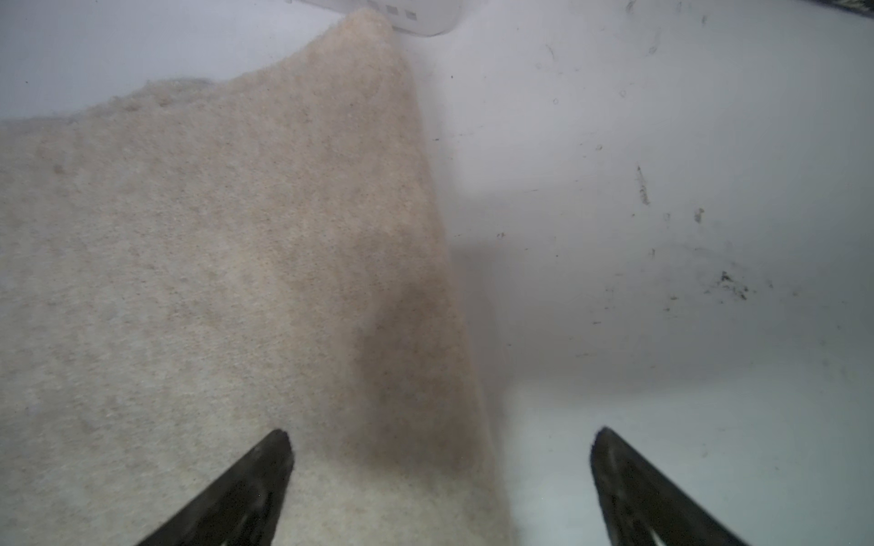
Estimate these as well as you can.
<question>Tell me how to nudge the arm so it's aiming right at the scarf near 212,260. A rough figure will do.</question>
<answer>left by 104 millimeters; up by 29 millimeters</answer>
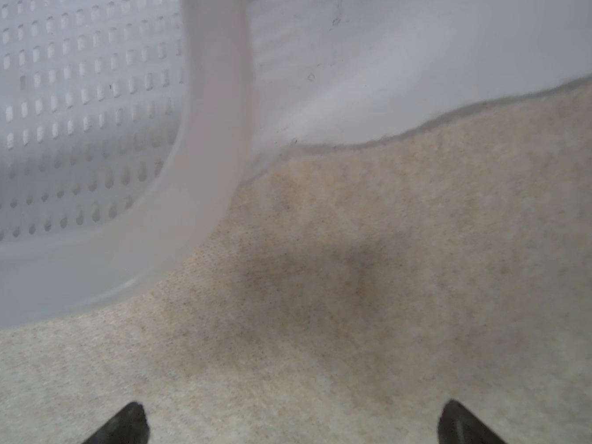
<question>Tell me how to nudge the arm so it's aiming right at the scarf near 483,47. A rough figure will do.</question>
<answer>right by 104 millimeters; up by 107 millimeters</answer>
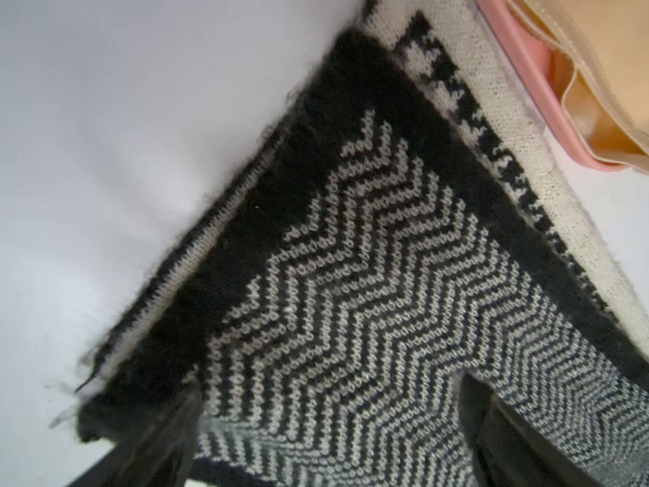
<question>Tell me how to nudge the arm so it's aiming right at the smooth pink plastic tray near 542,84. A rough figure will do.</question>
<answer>right by 95 millimeters; up by 91 millimeters</answer>
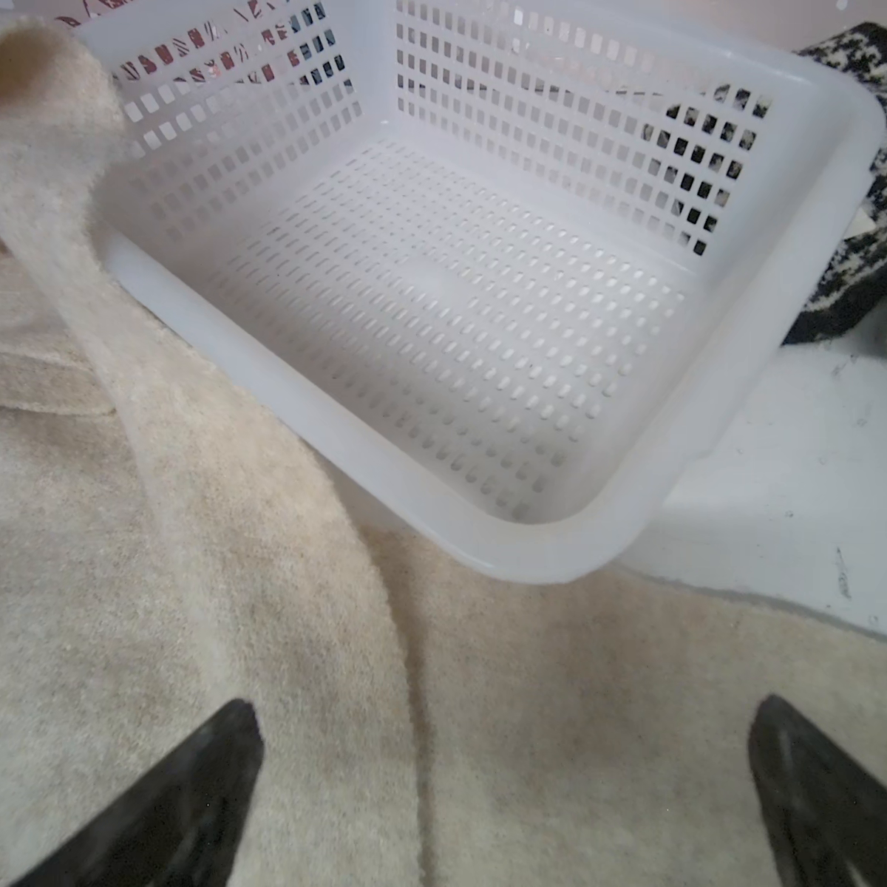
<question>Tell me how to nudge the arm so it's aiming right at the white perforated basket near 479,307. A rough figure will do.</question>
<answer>left by 11 millimeters; up by 21 millimeters</answer>
